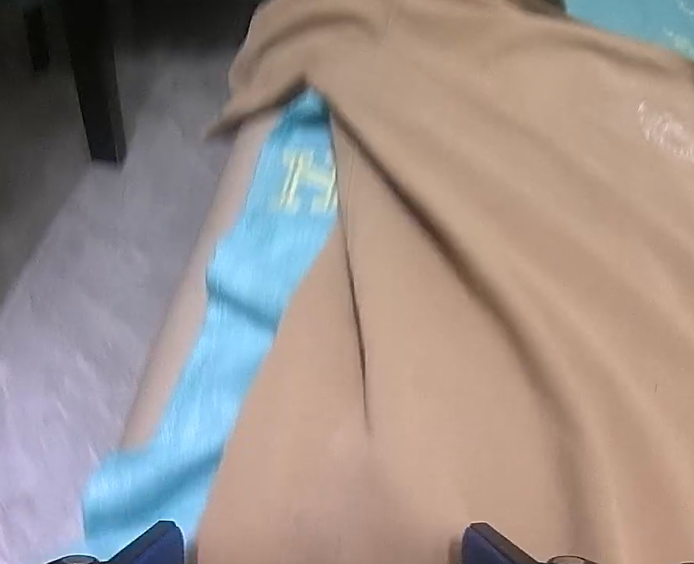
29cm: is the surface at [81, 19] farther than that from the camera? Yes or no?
Yes
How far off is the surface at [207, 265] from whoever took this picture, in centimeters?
The depth is 25.2cm.
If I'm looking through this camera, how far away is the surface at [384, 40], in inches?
14.5in or so.
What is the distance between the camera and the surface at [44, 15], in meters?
Around 1.007m.
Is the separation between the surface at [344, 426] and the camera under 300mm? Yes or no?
Yes
